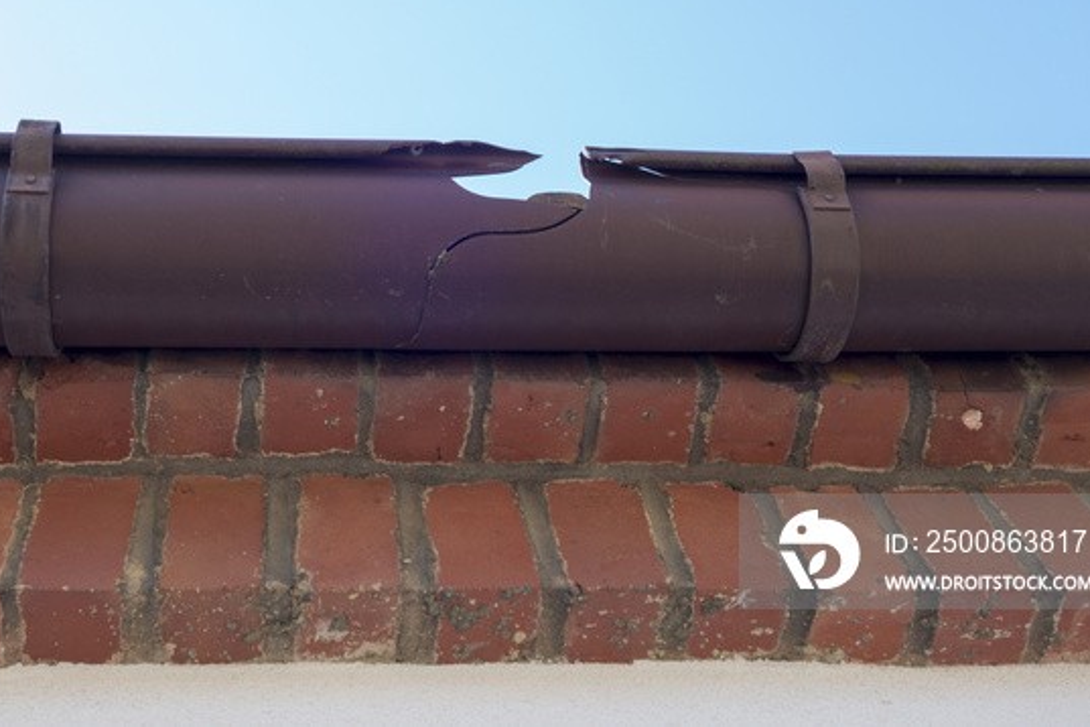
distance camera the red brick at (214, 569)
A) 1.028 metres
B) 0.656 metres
A
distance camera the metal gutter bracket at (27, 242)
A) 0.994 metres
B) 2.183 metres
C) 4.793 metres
A
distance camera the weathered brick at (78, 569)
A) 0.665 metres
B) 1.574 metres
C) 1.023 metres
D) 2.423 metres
C
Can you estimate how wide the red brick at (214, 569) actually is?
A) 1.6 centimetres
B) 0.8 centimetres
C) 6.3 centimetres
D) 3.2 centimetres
C
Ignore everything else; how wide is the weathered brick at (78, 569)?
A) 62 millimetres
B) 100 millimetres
A
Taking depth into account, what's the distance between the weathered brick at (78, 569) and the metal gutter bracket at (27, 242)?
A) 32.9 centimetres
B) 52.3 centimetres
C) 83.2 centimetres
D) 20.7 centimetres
D
